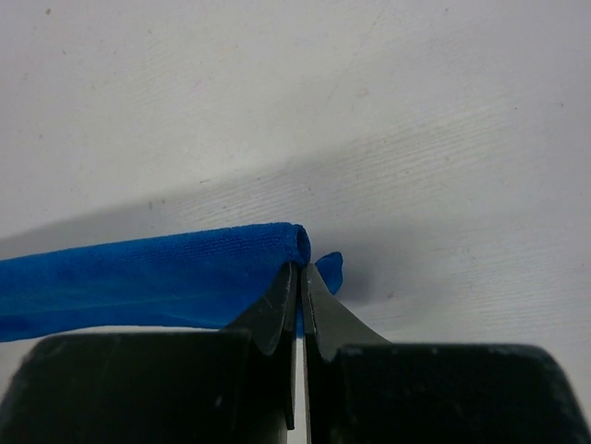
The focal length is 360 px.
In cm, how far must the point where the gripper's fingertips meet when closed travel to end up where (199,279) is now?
5.0

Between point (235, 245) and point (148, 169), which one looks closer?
point (235, 245)

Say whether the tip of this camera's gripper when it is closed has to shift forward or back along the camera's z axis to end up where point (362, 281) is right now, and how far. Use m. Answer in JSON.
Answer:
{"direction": "forward", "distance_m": 0.124}

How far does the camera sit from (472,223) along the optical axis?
0.808ft

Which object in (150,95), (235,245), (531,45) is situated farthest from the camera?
(150,95)

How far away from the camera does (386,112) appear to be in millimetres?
261

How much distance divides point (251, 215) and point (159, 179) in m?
0.098

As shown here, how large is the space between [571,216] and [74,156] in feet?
1.404

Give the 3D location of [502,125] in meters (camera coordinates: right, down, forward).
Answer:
(0.131, -0.067, 0.237)

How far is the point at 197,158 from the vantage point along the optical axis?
1.033 feet

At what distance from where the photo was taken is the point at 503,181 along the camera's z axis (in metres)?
0.239

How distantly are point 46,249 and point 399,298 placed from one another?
0.365 m

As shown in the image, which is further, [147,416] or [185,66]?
[185,66]

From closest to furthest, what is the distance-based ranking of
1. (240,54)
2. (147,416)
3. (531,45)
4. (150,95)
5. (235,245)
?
1. (147,416)
2. (235,245)
3. (531,45)
4. (240,54)
5. (150,95)

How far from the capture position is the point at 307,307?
0.097 meters

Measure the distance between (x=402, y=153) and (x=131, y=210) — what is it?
0.250m

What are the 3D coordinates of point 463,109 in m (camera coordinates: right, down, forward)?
(0.108, -0.080, 0.244)

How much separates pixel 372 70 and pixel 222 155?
13.7cm

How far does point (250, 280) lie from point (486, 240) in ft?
0.560

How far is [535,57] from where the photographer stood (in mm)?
229

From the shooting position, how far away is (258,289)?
0.160 metres

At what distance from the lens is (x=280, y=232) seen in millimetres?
143

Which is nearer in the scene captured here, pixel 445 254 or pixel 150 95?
pixel 445 254

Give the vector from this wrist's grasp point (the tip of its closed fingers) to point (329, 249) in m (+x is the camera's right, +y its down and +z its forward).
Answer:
(0.022, -0.001, 0.131)

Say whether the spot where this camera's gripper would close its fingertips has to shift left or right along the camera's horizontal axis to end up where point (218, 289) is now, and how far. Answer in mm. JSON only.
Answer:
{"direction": "left", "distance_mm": 37}

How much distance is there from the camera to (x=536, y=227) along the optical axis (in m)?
0.234

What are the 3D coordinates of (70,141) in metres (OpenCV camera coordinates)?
(-0.235, -0.087, 0.363)
